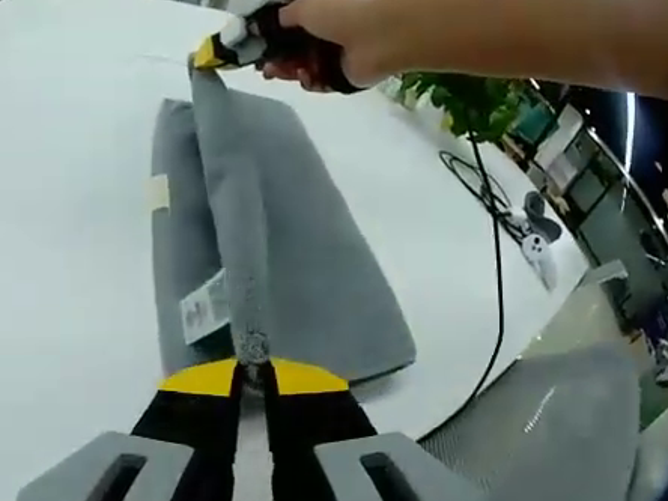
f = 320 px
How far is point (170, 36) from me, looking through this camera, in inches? approximately 18.4 in
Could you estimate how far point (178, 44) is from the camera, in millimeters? approximately 456 mm
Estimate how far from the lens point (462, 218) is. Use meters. approximately 0.540 m
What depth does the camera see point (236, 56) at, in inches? approximately 9.5 in
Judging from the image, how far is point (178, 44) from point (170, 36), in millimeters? approximately 48 mm
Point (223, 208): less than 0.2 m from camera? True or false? true
